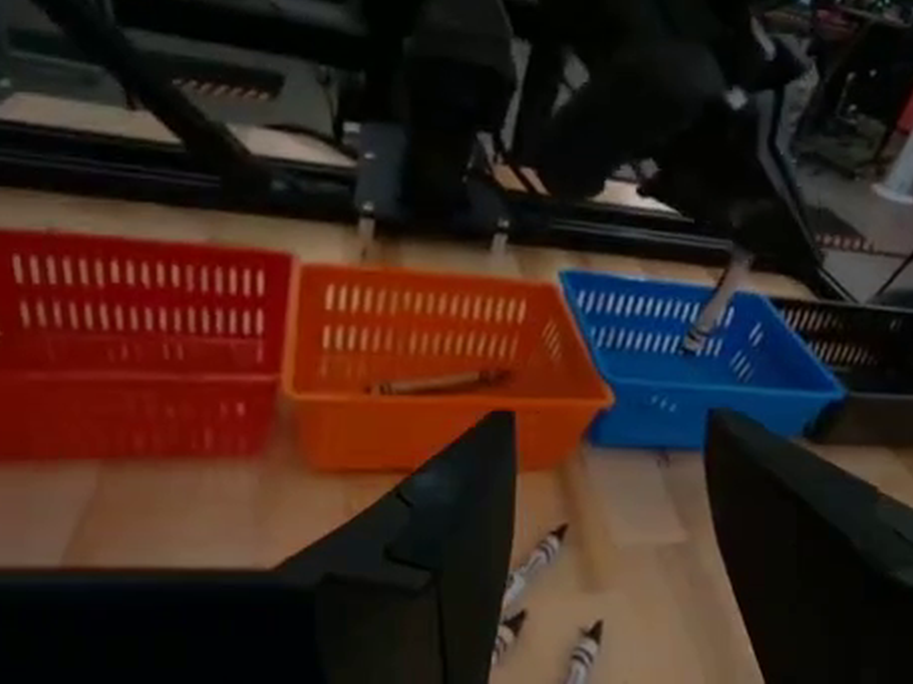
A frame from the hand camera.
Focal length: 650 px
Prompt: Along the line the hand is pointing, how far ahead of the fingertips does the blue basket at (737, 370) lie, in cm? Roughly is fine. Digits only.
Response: 33

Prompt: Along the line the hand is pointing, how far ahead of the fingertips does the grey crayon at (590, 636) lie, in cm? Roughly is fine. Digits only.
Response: 11

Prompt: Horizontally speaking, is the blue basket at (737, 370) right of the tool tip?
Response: yes

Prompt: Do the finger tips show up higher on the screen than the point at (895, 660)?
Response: yes

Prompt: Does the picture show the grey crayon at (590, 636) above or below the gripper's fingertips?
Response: below

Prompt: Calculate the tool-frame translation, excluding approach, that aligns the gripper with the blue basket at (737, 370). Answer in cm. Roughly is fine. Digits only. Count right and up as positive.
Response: [12, -14]

